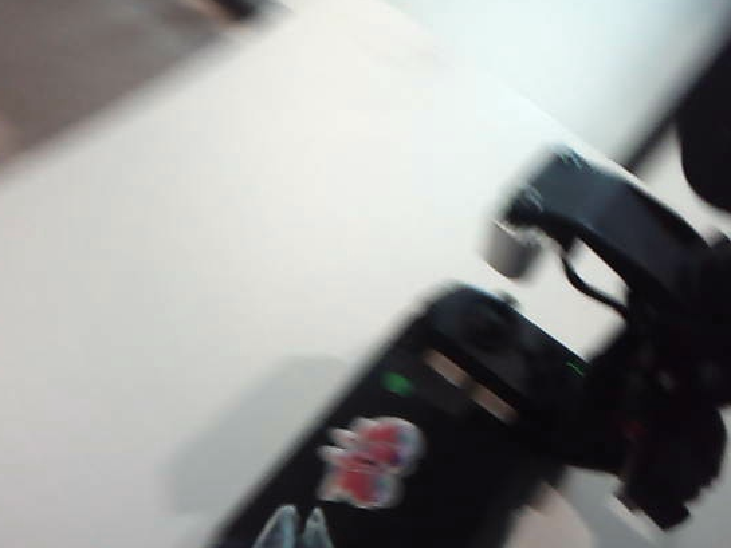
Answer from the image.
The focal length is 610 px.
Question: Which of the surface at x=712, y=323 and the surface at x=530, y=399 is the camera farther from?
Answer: That would be the surface at x=530, y=399.

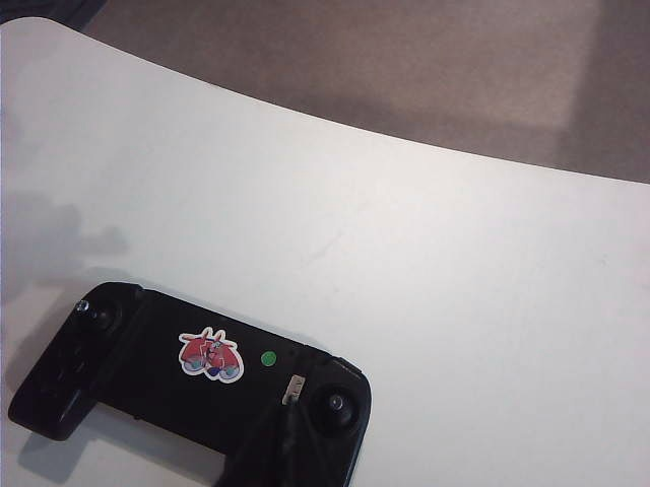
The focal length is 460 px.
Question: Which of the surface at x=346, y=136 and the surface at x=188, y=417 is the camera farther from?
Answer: That would be the surface at x=346, y=136.

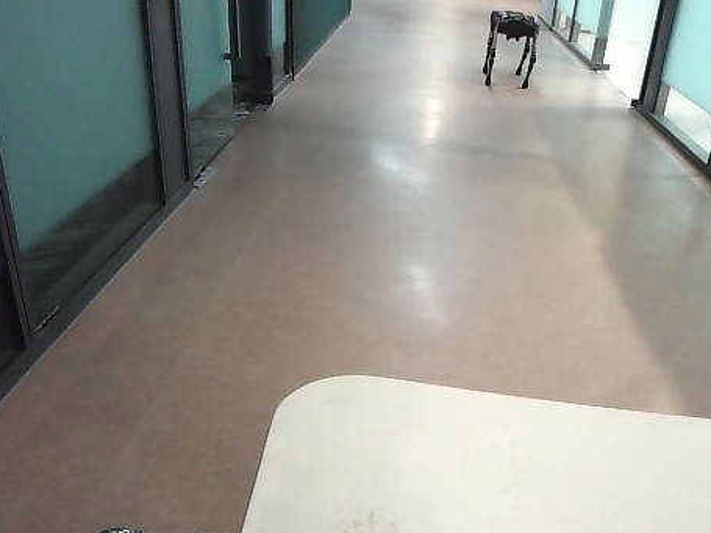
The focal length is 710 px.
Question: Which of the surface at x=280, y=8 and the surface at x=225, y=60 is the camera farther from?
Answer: That would be the surface at x=280, y=8.

